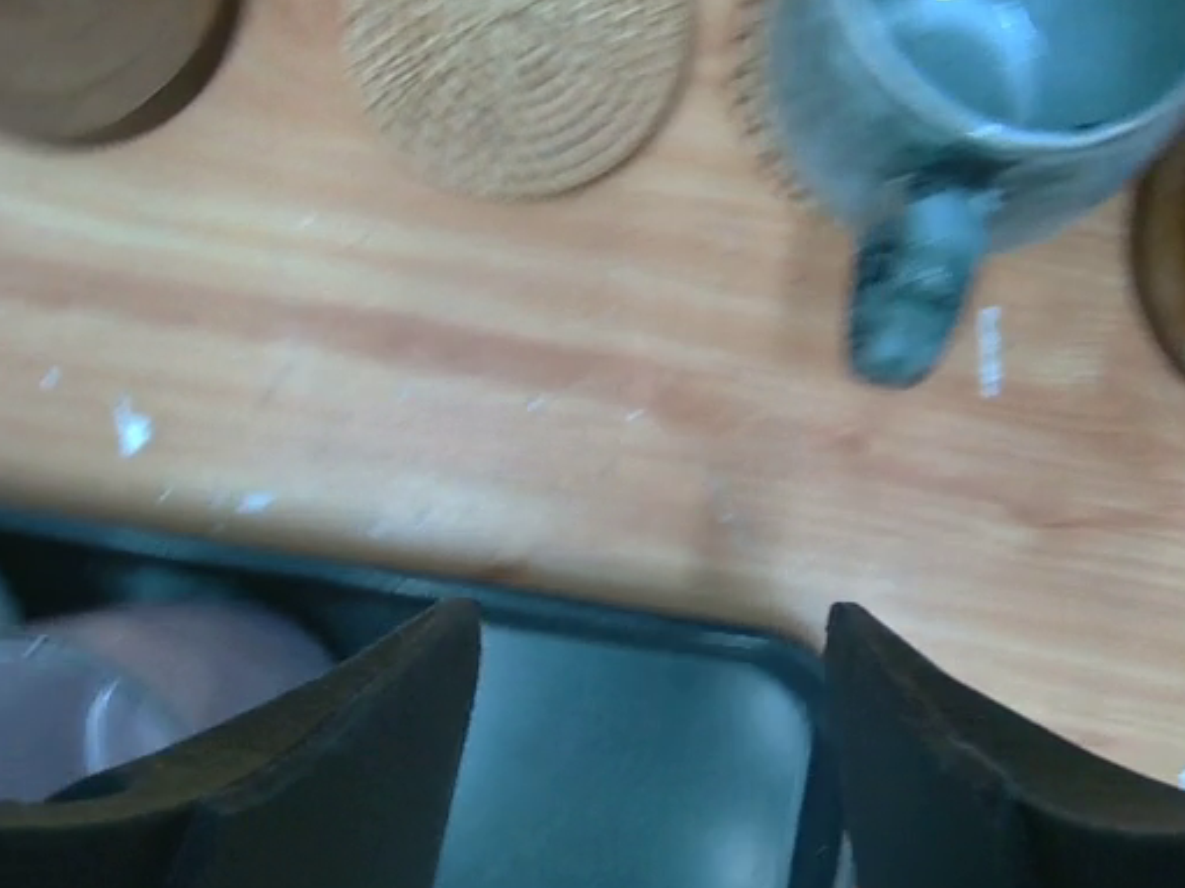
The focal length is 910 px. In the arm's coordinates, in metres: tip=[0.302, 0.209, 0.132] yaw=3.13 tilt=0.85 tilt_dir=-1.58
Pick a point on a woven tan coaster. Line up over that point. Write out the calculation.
Woven tan coaster: pixel (521, 73)
Where the gripper would land: (667, 566)
Gap right in the image ~ -0.042 m
Gap up in the image ~ 0.140 m
Image right, in the arm's axes = (cos(yaw), sin(yaw)) = (cos(3.13), sin(3.13)) = (-1.000, 0.012)
Image up, in the arm's axes = (-sin(yaw), cos(yaw)) = (-0.012, -1.000)
Move = gap right * image right + gap up * image up = -0.042 * (-1.000, 0.012) + 0.140 * (-0.012, -1.000) = (0.040, -0.141) m
Target = tip + move = (0.302, 0.209) + (0.040, -0.141) = (0.342, 0.068) m
Length of the move = sqrt(0.040**2 + (-0.141)**2) = 0.147 m
Lined up already (within 0.02 m)? 0.147 >= 0.02, so no
